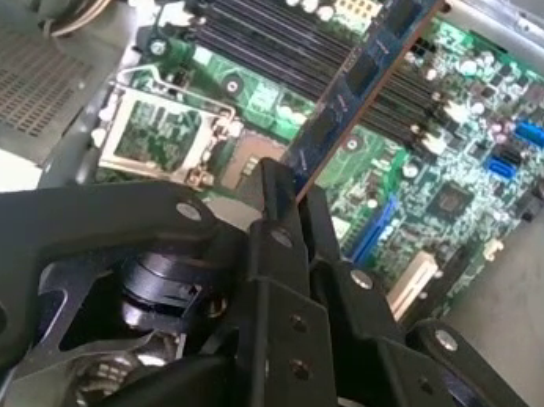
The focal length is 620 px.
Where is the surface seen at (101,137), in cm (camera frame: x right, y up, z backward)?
(-8.8, 3.4, -32.1)

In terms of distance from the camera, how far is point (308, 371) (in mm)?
83

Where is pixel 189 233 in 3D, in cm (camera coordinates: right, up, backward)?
(-1.4, -0.5, -10.5)

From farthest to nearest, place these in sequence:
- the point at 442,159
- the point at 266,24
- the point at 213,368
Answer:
the point at 442,159
the point at 266,24
the point at 213,368

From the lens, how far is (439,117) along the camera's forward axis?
33.1cm

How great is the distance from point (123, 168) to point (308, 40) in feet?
0.392

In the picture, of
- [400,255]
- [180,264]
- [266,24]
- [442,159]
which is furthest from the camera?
[400,255]

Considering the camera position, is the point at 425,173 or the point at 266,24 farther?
the point at 425,173

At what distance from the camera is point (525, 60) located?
34.3 cm

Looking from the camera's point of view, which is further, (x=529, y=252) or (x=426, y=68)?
(x=529, y=252)

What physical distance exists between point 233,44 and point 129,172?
0.320 ft

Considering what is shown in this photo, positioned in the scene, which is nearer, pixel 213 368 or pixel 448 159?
pixel 213 368

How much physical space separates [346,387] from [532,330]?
0.279 metres

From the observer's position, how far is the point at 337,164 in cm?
36.0

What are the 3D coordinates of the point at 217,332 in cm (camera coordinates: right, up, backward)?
(-0.9, -2.1, -9.9)

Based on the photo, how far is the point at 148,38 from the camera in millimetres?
324

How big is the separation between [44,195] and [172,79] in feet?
0.795

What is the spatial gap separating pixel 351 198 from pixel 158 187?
0.876 ft

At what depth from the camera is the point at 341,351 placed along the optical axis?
4.09 inches

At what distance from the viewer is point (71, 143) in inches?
10.35

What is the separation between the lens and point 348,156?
1.175ft

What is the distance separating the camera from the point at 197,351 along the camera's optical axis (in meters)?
0.110

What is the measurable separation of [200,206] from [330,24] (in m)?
0.228
